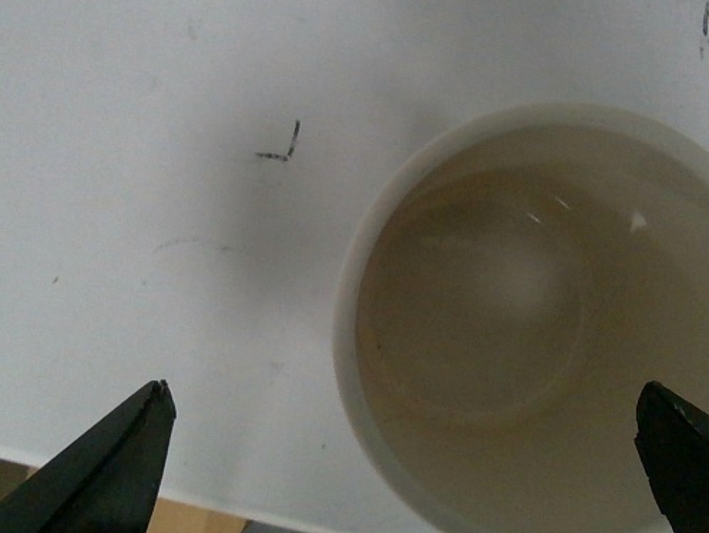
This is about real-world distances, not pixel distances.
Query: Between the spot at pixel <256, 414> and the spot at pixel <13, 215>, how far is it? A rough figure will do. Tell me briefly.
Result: ~106 mm
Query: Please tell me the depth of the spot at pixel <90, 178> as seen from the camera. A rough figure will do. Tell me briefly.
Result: Close to 190 mm.
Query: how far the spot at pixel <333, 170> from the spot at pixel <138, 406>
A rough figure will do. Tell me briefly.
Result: Roughly 121 mm.
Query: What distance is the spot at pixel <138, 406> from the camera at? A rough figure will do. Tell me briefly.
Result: It's roughly 89 mm from the lens.
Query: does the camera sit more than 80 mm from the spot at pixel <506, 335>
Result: yes
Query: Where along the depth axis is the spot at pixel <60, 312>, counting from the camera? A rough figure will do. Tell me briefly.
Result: Somewhere near 189 mm.
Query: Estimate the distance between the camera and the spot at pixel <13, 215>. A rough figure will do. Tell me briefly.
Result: That's 189 mm.
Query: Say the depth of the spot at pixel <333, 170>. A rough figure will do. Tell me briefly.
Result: 193 mm or so.
